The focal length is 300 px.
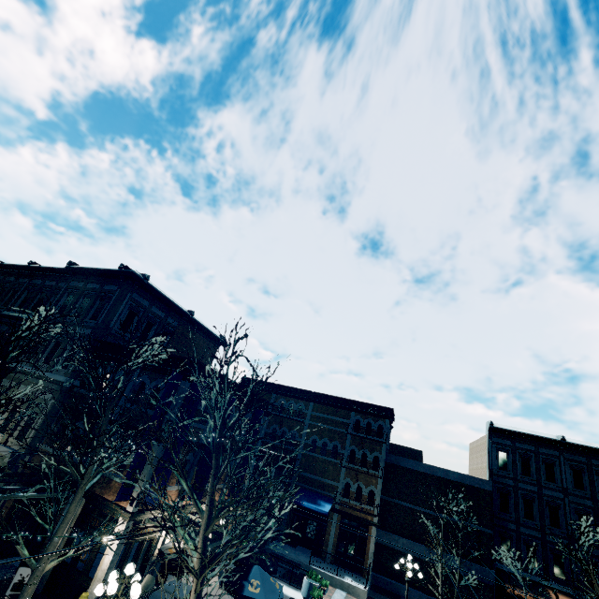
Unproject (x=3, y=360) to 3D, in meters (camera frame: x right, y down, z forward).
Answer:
(-11.71, 2.42, 11.84)

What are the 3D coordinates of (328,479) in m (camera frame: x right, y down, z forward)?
(2.47, 15.11, 25.12)

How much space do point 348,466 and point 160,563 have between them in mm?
15763

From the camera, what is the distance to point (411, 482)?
83.5 feet

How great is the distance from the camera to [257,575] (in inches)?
486

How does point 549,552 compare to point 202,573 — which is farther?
point 549,552

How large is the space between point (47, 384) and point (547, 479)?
35635 millimetres

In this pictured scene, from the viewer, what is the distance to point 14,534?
8.33 metres

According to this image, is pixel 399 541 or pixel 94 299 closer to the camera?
pixel 94 299

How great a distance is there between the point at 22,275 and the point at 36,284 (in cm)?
255

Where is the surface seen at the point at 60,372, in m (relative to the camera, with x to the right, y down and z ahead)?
(-13.26, 4.07, 16.61)

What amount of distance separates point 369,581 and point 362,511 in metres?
4.28

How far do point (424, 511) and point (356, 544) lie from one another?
20.0 feet

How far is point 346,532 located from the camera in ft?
76.1

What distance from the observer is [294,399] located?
2936 cm

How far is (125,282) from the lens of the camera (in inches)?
731

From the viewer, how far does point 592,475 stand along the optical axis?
23.1 metres

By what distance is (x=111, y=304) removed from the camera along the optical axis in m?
17.9

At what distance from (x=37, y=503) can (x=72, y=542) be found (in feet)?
9.24

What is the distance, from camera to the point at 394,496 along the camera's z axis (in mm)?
25297

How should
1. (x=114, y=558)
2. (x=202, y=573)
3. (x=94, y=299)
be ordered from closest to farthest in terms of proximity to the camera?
(x=202, y=573) → (x=114, y=558) → (x=94, y=299)

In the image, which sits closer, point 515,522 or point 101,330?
point 101,330

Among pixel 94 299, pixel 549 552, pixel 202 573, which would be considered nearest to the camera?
pixel 202 573
